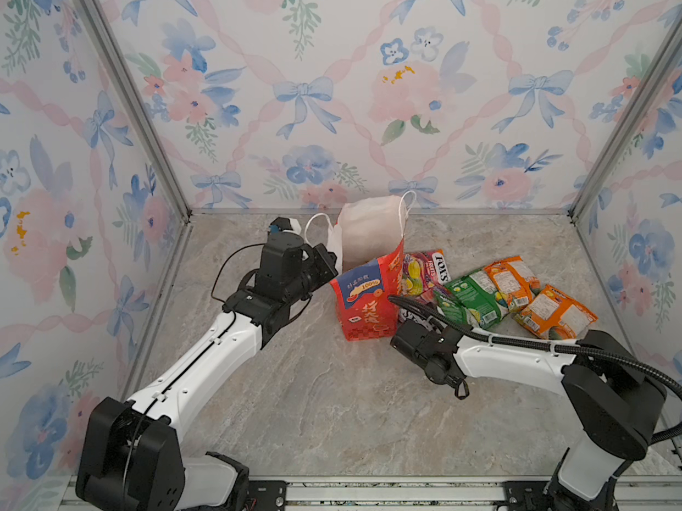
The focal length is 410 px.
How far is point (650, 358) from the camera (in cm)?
96.0
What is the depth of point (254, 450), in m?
0.82
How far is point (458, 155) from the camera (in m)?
1.12
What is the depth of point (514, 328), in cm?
99.1
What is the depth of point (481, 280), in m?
1.04
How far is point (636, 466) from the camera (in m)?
0.80
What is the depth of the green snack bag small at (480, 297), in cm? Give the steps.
Physical size ≈ 14.2 cm
Edges: (462, 274), (498, 320)
Size in pixels = √((498 − 462)² + (320 − 274)²) = 58 px
Distance = focal length × physical size / size in pixels = 410 × 14.2 / 58 = 100.4 cm
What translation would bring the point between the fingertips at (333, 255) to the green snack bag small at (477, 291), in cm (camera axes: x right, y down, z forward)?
34.7, 9.1, 19.2
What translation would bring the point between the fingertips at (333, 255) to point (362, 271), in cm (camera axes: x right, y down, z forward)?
5.8, 3.1, -4.4
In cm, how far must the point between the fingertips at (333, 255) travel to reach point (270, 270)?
22.9
